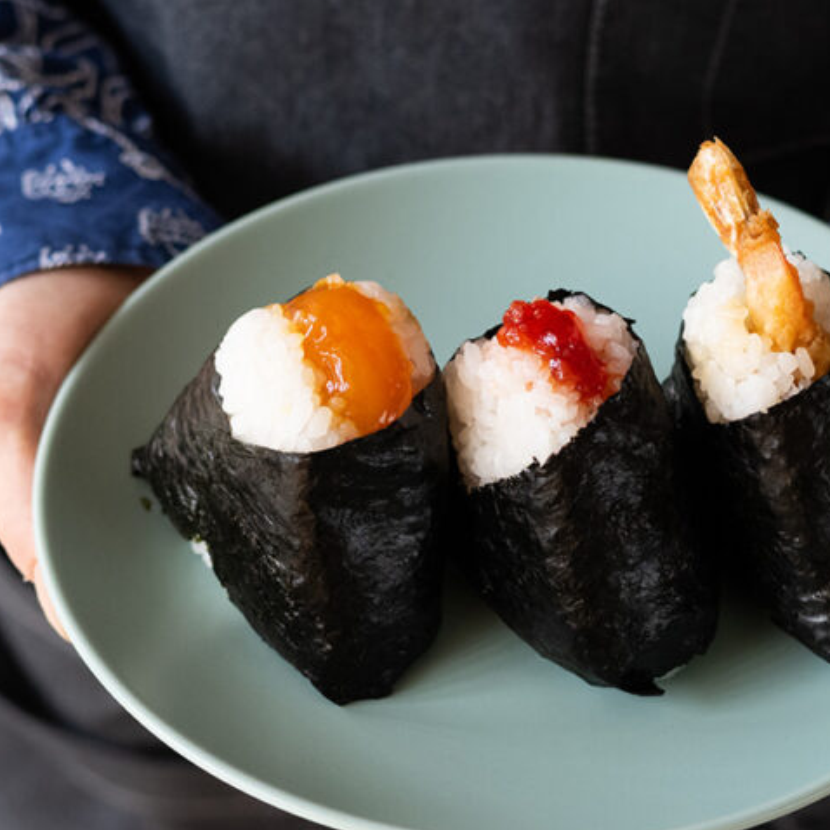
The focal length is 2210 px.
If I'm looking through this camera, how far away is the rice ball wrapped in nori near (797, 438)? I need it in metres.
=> Roughly 0.517 m.
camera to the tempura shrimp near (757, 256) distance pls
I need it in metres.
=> 0.505 m from the camera.
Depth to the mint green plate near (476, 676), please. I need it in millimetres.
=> It's 523 mm away.
